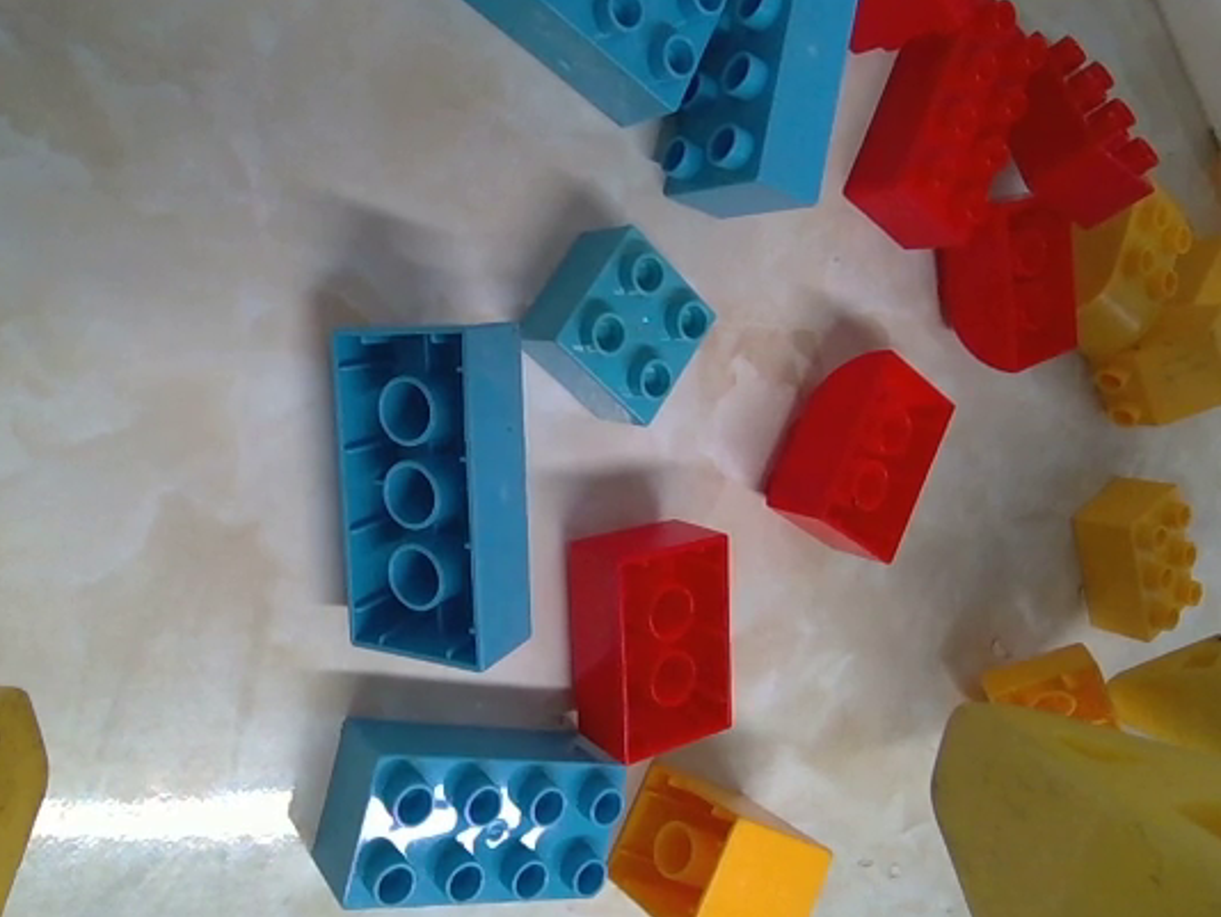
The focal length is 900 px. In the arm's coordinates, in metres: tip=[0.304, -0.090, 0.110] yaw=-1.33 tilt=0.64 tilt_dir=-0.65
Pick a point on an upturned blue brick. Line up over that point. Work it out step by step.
Upturned blue brick: at (428, 497)
Where the gripper would land: (241, 554)
Error right in the picture ≈ 0.031 m
Error up in the picture ≈ 0.012 m
Picture right, in the arm's axes = (cos(yaw), sin(yaw)) = (cos(-1.33), sin(-1.33)) = (0.238, -0.971)
Picture up, in the arm's axes = (-sin(yaw), cos(yaw)) = (0.971, 0.238)
Move = error right * picture right + error up * picture up = 0.031 * (0.238, -0.971) + 0.012 * (0.971, 0.238) = (0.019, -0.027) m
Goal = tip + move = (0.304, -0.090) + (0.019, -0.027) = (0.323, -0.117) m
Distance to move = sqrt(0.019^2 + (-0.027)^2) = 0.033 m
Lined up before moving (within 0.02 m)? 0.033 >= 0.02, so no
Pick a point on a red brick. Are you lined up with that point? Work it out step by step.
Red brick: at (645, 636)
Where the gripper would land: (241, 554)
Error right in the picture ≈ 0.084 m
Error up in the picture ≈ -0.024 m
Picture right, in the arm's axes = (cos(yaw), sin(yaw)) = (cos(-1.33), sin(-1.33)) = (0.238, -0.971)
Picture up, in the arm's axes = (-sin(yaw), cos(yaw)) = (0.971, 0.238)
Move = error right * picture right + error up * picture up = 0.084 * (0.238, -0.971) + (-0.024) * (0.971, 0.238) = (-0.003, -0.087) m
Goal = tip + move = (0.304, -0.090) + (-0.003, -0.087) = (0.301, -0.177) m
Distance to move = sqrt((-0.003)^2 + (-0.087)^2) = 0.087 m
Lined up (within 0.02 m)? 0.087 >= 0.02, so no
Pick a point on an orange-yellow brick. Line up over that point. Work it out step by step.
Orange-yellow brick: at (714, 858)
Where the gripper would land: (241, 554)
Error right in the picture ≈ 0.101 m
Error up in the picture ≈ -0.076 m
Picture right, in the arm's axes = (cos(yaw), sin(yaw)) = (cos(-1.33), sin(-1.33)) = (0.238, -0.971)
Picture up, in the arm's axes = (-sin(yaw), cos(yaw)) = (0.971, 0.238)
Move = error right * picture right + error up * picture up = 0.101 * (0.238, -0.971) + (-0.076) * (0.971, 0.238) = (-0.050, -0.116) m
Goal = tip + move = (0.304, -0.090) + (-0.050, -0.116) = (0.254, -0.206) m
Distance to move = sqrt((-0.050)^2 + (-0.116)^2) = 0.126 m
Lined up before moving (within 0.02 m)? 0.126 >= 0.02, so no
